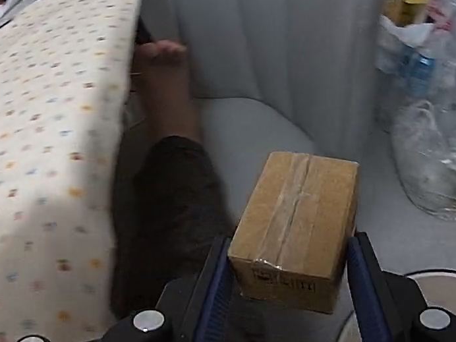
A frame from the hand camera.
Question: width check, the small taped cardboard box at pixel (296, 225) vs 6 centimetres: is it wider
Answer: no

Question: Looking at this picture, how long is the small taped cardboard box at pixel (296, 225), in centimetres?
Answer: 4.9 centimetres

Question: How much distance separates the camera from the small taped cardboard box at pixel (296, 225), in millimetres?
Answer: 119 millimetres

